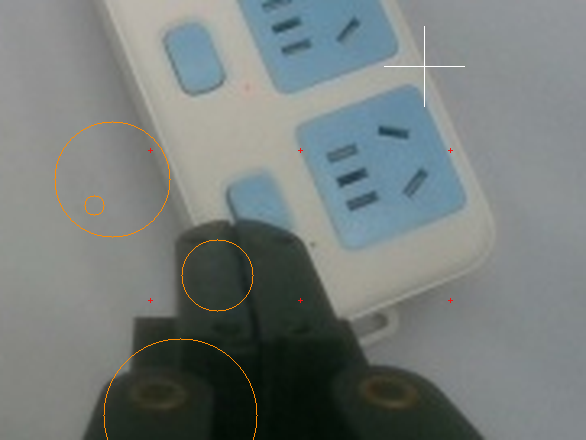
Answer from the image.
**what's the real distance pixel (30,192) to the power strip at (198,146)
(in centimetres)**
About 5.4 cm

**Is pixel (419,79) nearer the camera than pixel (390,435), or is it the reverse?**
Pixel (390,435)

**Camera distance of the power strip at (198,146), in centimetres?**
About 17.1 cm

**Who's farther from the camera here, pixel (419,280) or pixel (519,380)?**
Pixel (519,380)

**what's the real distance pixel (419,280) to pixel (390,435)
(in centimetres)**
About 11.1 cm

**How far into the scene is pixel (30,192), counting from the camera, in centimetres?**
About 18.9 cm

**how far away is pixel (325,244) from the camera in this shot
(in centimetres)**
About 17.3 cm

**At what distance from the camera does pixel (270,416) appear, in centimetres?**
About 8.1 cm

